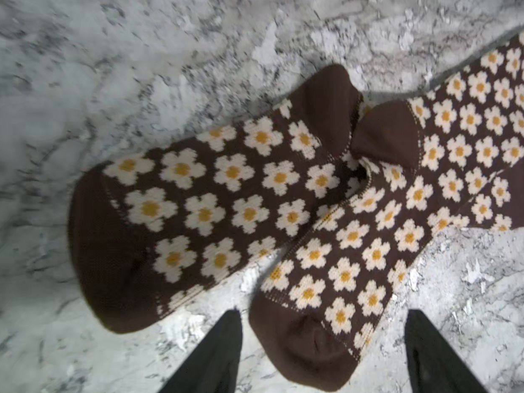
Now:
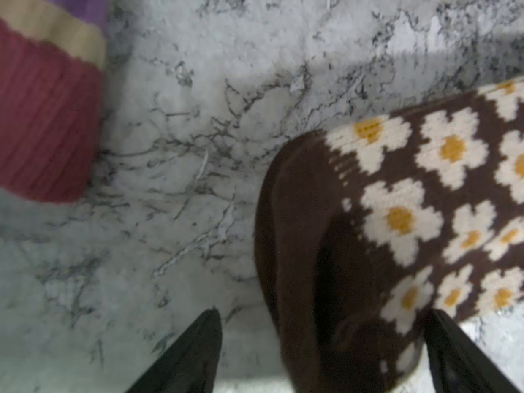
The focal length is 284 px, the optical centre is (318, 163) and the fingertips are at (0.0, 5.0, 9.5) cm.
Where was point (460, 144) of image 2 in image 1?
[186, 166]
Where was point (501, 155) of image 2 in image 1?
[216, 168]
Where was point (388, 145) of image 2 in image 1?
[140, 171]
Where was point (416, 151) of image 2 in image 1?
[160, 172]
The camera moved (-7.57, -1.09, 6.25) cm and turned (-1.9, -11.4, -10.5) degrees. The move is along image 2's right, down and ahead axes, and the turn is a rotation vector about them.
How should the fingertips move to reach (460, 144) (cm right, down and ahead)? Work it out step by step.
Match in image 1: (186, 166)
Lens distortion: small
With the camera's turn undone = (186, 166) rotated by (1.9, 11.4, 10.5) degrees = (252, 139)
Disparity in x = 252 - 460 = -208 px
Pixels from centre = 252 - 318 = -66 px
Depth = (focal length * move right - pixels from centre * move ahead) / disparity = (284 * (-7.57) - (-66) * 6.25) / (-208) = (-2149.88 - (-412.5)) / (-208) = -1737.38 / (-208) = 8.4 cm
Right of the camera = (x - centre x) * depth / focal length = (460 - 318) * 8.4 / 284 = 4.2 cm
Down from the camera = (y - centre y) * depth / focal length = (144 - 163) * 8.4 / 284 = -0.6 cm
Offset = (right, down, depth) - fingertips = (4.2, -0.6, 8.4) - (0.0, 5.0, 9.5) = (4.2, -5.6, -1.1) cm
Between the fingers? no
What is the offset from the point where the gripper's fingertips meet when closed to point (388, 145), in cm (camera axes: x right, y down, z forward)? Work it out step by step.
Match in image 1: (140, 171)
Lens distortion: small
With the camera's turn undone = (140, 171) rotated by (1.9, 11.4, 10.5) degrees = (213, 137)
Disparity in x = 213 - 388 = -175 px
Pixels from centre = 213 - 318 = -105 px
Depth = (focal length * move right - pixels from centre * move ahead) / disparity = (284 * (-7.57) - (-105) * 6.25) / (-175) = (-2149.88 - (-656.25)) / (-175) = -1493.63 / (-175) = 8.5 cm
Right of the camera = (x - centre x) * depth / focal length = (388 - 318) * 8.5 / 284 = 2.1 cm
Down from the camera = (y - centre y) * depth / focal length = (145 - 163) * 8.5 / 284 = -0.5 cm
Offset = (right, down, depth) - fingertips = (2.1, -0.5, 8.5) - (0.0, 5.0, 9.5) = (2.1, -5.5, -1.0) cm
Between the fingers? no
